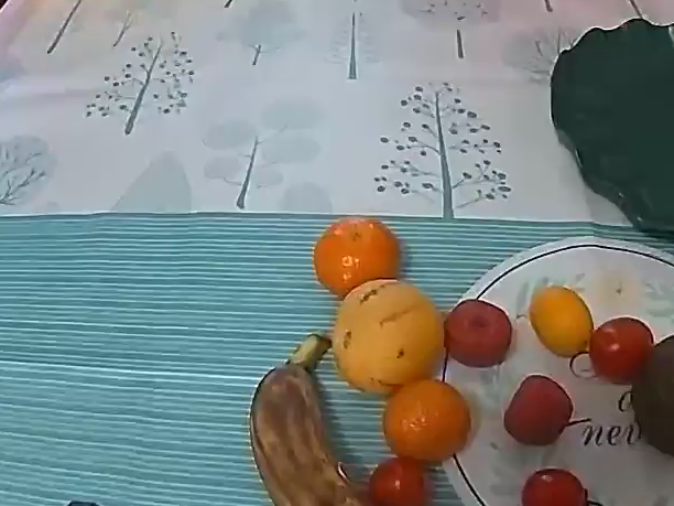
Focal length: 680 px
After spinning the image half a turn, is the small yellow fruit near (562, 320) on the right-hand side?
No
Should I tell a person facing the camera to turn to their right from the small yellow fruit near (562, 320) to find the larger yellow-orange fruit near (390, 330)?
Yes
